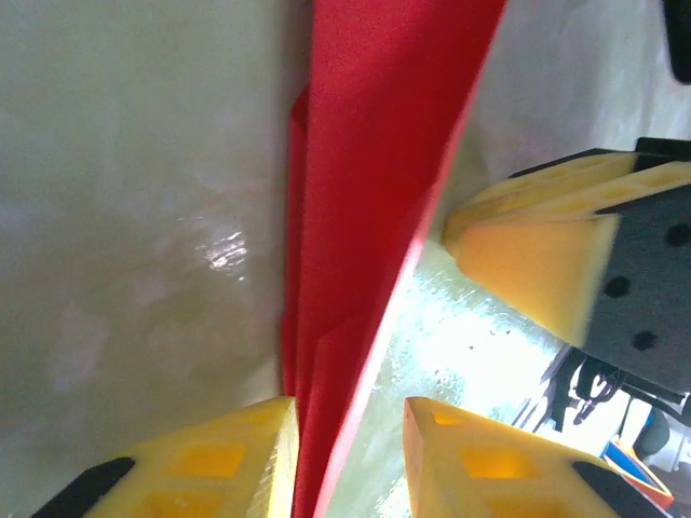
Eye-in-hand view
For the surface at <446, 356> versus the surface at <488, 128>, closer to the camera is the surface at <488, 128>.
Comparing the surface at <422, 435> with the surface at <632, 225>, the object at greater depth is the surface at <632, 225>.
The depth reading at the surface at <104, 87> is 6cm.
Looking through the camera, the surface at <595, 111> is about 22cm away.
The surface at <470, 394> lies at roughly 20cm from the camera.
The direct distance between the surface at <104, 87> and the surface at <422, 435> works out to 7cm.
